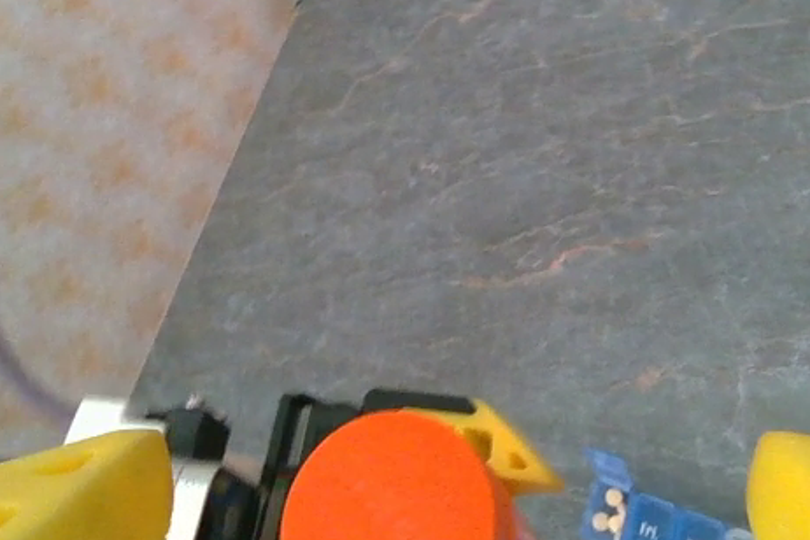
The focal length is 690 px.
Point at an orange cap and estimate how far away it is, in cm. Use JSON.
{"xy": [400, 519], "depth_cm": 14.9}
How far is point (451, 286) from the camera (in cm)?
58.2
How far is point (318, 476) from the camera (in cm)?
15.7
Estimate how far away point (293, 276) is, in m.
0.69
